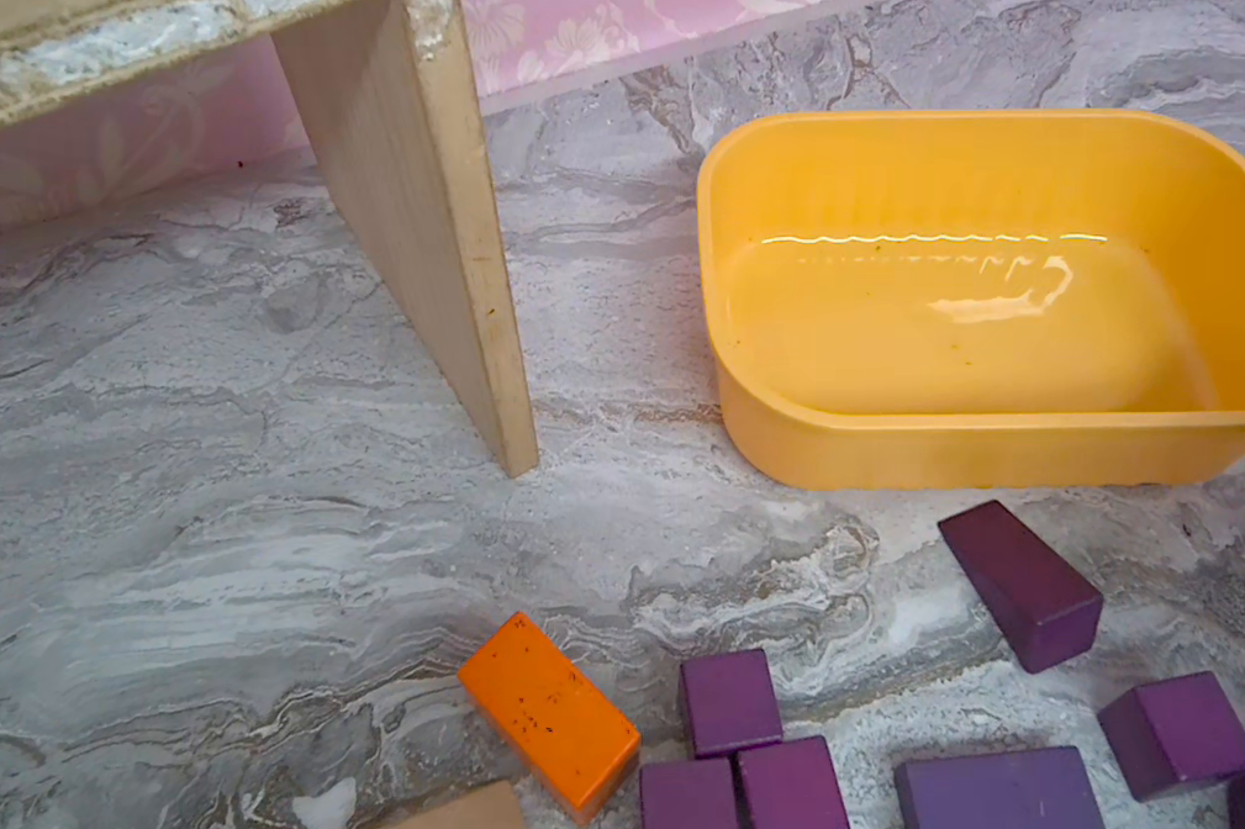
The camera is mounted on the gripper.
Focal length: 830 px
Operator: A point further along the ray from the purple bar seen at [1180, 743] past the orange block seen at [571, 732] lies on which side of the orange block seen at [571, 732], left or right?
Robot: left
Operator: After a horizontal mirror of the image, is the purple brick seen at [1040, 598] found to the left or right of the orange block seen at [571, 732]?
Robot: left
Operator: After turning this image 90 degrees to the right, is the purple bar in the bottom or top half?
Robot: bottom
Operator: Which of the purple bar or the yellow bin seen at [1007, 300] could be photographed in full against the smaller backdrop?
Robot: the purple bar
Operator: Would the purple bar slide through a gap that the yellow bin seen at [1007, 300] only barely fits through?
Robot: yes
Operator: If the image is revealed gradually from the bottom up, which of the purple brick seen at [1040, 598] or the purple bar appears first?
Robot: the purple bar
